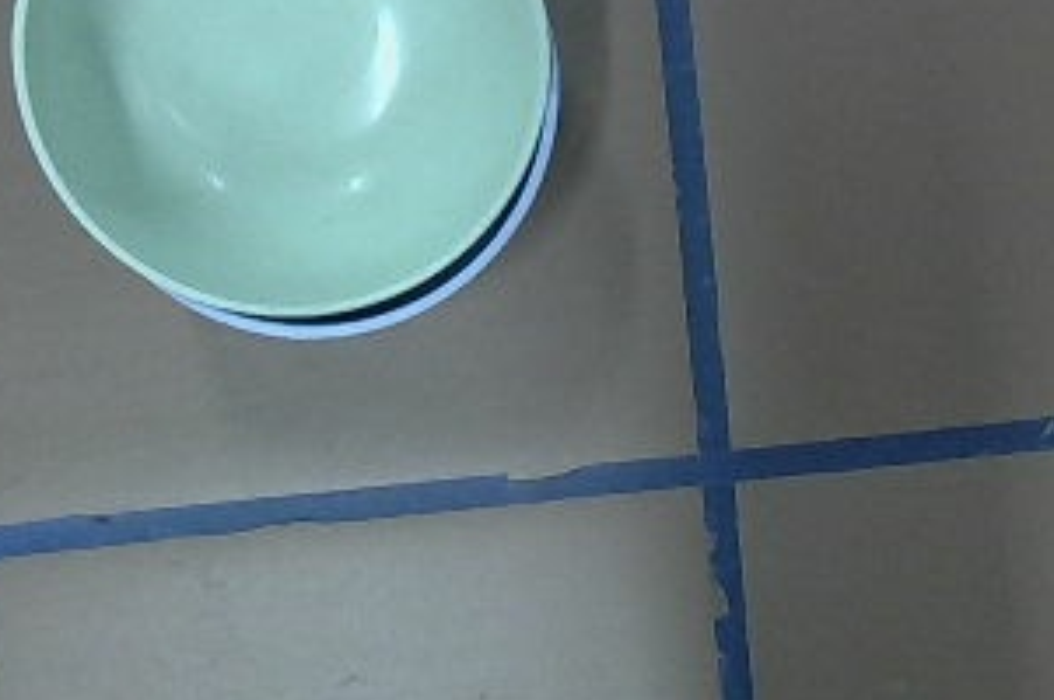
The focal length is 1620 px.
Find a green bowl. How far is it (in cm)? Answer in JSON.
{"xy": [278, 19], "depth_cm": 47.4}
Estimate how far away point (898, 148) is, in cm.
49.2
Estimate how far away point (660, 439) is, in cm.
50.2
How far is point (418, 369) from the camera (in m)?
0.50
